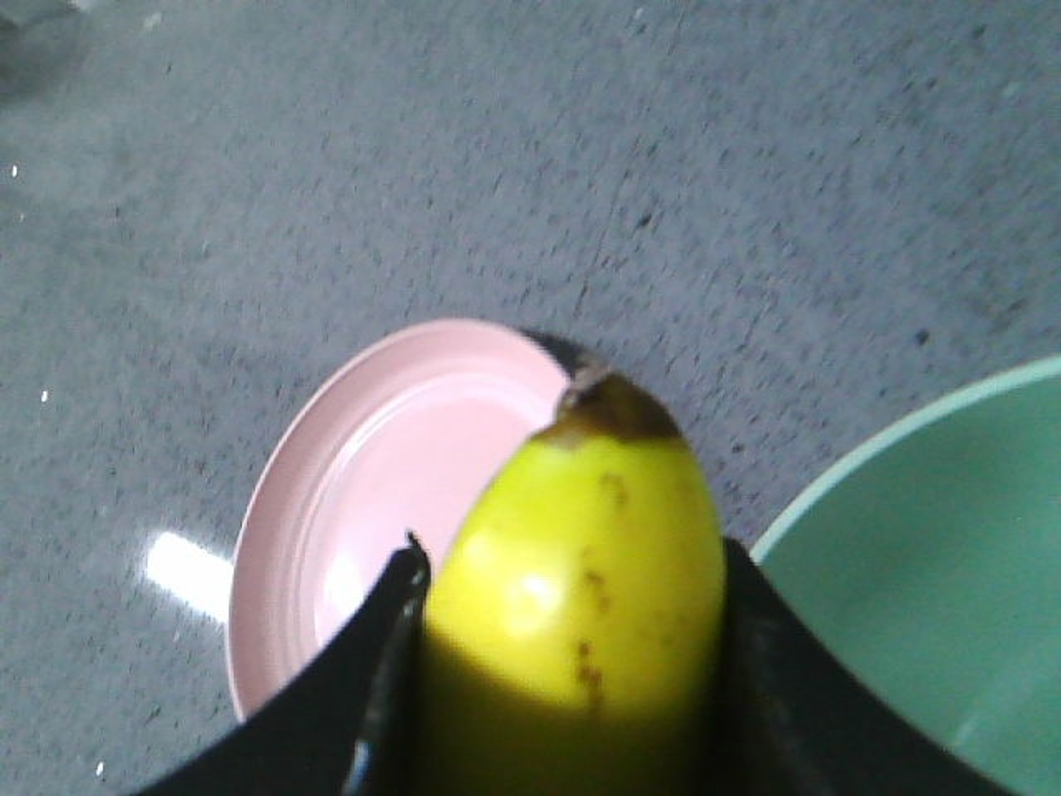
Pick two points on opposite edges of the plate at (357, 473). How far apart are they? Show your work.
True size ≈ 18.5 cm
Edges: (229, 674), (494, 326)
Apparent size = √((494 - 229)² + (674 - 326)²) = 437 px
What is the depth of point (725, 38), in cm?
36.7
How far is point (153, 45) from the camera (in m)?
0.714
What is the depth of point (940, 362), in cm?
26.6
